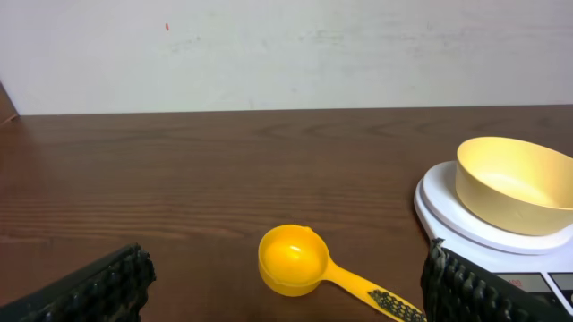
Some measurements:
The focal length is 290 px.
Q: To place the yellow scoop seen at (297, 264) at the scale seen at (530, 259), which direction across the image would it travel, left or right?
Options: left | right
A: right
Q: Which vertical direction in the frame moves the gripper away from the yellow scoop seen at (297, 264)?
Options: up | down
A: up
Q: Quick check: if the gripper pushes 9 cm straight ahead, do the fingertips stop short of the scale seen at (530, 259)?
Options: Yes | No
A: Yes
